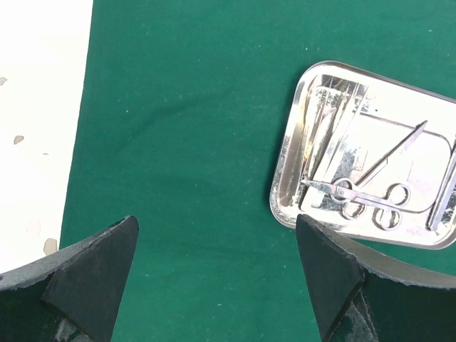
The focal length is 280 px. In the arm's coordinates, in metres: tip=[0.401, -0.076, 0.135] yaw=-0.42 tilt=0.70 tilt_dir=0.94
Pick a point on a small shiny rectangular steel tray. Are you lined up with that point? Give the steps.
Small shiny rectangular steel tray: pixel (352, 115)
Spot straight below the gripper: (200, 179)
Offset right in the image ≈ 0.154 m
Offset up in the image ≈ 0.061 m
Image right, in the arm's axes = (cos(yaw), sin(yaw)) = (cos(-0.42), sin(-0.42)) = (0.913, -0.408)
Image up, in the arm's axes = (-sin(yaw), cos(yaw)) = (0.408, 0.913)
Move = offset right * image right + offset up * image up = 0.154 * (0.913, -0.408) + 0.061 * (0.408, 0.913) = (0.165, -0.007) m
New position = tip + move = (0.401, -0.076) + (0.165, -0.007) = (0.566, -0.083) m
Distance to move = sqrt(0.165^2 + (-0.007)^2) = 0.165 m
Lined up (within 0.02 m)? 0.165 >= 0.02, so no
